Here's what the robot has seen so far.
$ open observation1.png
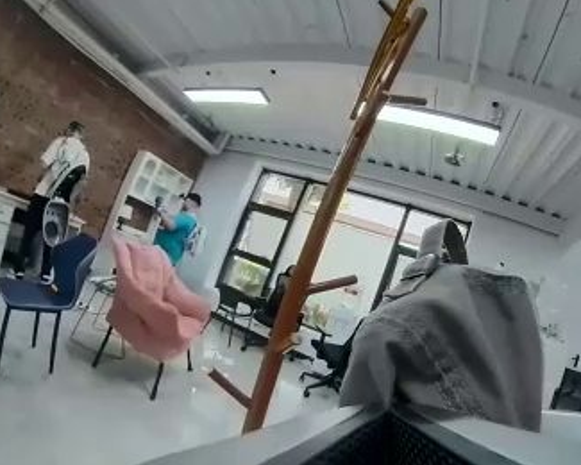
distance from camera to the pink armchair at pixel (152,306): 1.62 m
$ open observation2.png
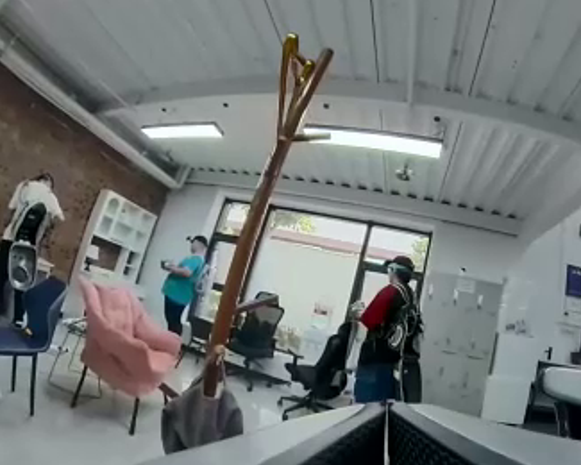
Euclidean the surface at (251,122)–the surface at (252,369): 3.07 m
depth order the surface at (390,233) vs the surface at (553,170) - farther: the surface at (390,233)
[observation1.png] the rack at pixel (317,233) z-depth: 0.44 m
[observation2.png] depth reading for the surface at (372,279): 3.56 m
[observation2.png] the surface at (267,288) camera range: 4.15 m
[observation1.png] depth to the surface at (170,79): 3.53 m
